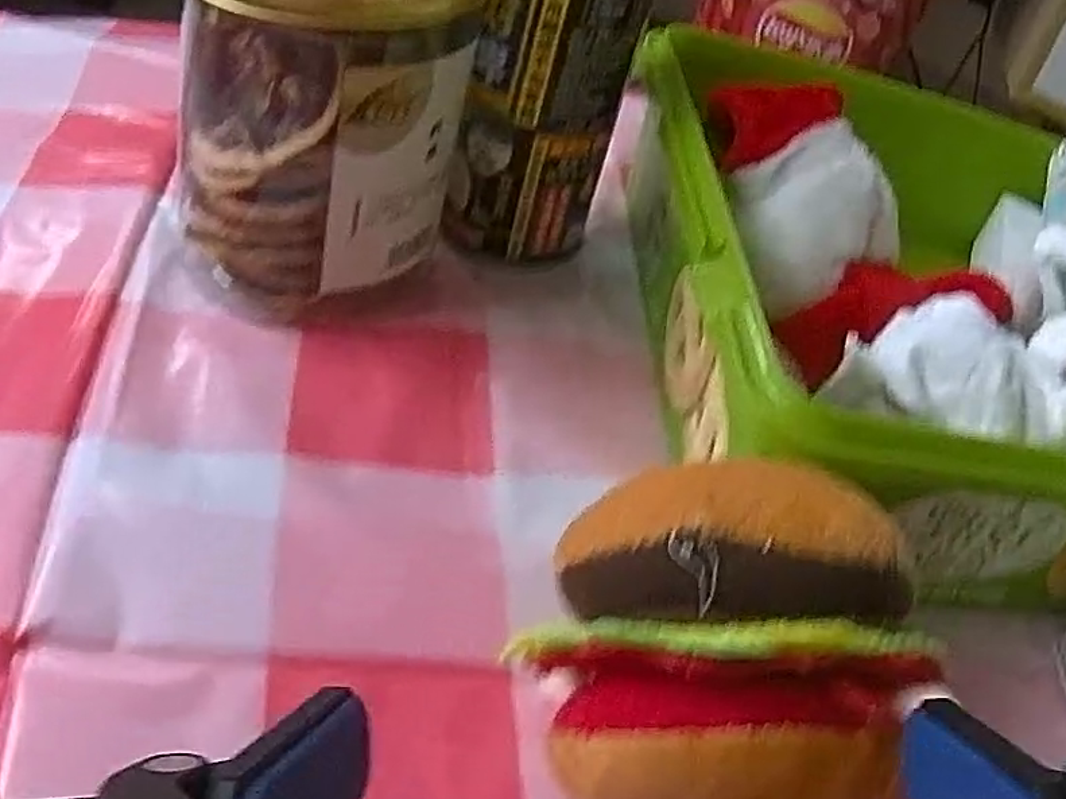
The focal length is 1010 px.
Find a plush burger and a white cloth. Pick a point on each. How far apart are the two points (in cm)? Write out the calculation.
Plush burger: at (737, 663), depth ≈ 16.2 cm
White cloth: at (813, 206), depth ≈ 28.2 cm
Offset across the image ≈ 11.4 cm
Depth offset = 28.2 − 16.2 = 12.0 cm
Distance = √(offset across the image² + depth offset²) = √(11.4² + 12.0²) = 16.6 cm
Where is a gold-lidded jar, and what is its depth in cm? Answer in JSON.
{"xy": [333, 6], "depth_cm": 21.2}
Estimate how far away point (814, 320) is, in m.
0.281
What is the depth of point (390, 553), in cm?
23.6
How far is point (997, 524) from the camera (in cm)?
24.1
